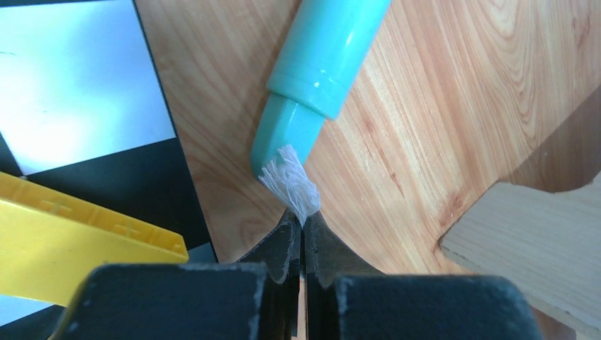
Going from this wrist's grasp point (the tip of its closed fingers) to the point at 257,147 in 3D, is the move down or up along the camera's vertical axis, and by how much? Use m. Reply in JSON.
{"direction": "up", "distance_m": 0.027}

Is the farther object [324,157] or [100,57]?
[324,157]

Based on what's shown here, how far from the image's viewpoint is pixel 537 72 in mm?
226

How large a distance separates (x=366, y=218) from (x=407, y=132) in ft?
0.184

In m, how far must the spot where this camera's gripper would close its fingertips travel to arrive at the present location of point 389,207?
0.065

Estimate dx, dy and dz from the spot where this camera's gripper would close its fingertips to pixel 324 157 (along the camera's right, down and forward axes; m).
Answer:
(0.011, -0.025, 0.008)

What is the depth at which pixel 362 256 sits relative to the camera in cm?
18.7

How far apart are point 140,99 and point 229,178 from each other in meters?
0.061

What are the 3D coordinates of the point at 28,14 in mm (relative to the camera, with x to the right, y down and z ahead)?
(-61, -35, 66)

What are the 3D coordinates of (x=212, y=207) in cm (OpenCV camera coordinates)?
(-4.1, 1.5, 13.5)

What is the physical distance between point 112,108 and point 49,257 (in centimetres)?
3.7

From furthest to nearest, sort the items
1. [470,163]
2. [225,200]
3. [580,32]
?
[580,32]
[470,163]
[225,200]

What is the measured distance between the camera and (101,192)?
0.080 meters

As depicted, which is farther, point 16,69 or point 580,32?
point 580,32

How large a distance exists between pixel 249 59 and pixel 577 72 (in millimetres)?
284

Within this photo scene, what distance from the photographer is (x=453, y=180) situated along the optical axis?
0.210 meters

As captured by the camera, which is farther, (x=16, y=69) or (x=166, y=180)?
(x=166, y=180)

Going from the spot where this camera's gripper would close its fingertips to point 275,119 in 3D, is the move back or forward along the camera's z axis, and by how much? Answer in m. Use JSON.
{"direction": "back", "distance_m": 0.033}

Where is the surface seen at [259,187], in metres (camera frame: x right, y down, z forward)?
(-0.022, 0.007, 0.144)

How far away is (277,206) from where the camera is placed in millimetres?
151

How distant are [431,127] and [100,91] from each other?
17.1cm

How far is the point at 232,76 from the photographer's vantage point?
0.413 ft

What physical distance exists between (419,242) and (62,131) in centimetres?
20.1

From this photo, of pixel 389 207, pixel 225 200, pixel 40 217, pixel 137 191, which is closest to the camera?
pixel 40 217

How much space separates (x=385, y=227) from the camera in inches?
7.48

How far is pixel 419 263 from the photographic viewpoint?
21.5 cm

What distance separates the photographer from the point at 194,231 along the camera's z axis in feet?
0.312
